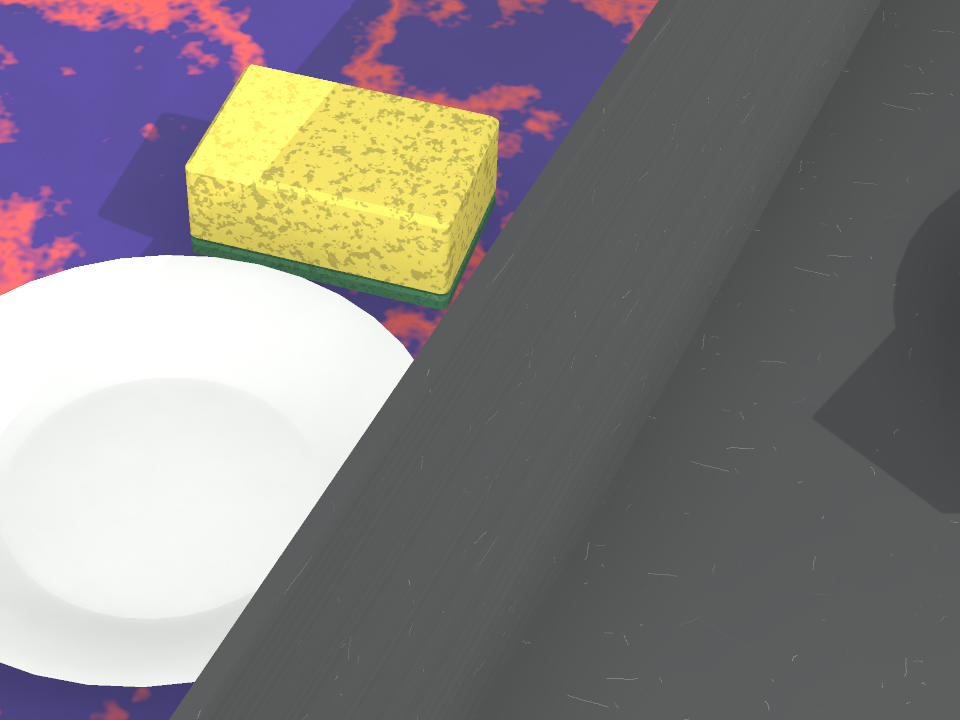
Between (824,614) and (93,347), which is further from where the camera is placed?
(93,347)

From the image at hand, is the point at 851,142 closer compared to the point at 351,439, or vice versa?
the point at 351,439

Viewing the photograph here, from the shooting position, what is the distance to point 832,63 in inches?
31.08

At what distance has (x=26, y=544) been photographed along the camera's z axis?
644mm

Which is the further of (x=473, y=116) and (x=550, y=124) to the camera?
(x=550, y=124)

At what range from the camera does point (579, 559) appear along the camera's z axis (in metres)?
0.648

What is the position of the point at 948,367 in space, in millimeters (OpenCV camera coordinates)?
(147, 2, 707)

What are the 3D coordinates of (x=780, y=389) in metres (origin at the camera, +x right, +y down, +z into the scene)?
(0.093, 0.009, 0.698)

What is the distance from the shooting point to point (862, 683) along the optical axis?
0.620 meters

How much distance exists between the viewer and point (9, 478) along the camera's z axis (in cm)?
66.1

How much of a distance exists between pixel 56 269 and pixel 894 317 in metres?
0.270

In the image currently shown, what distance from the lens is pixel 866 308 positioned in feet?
2.379

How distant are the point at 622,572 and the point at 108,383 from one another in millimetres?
169

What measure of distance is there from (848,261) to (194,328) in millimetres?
215

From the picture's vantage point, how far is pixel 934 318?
0.723 meters

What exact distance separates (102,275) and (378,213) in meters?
0.088

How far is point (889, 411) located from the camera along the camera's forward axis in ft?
2.274

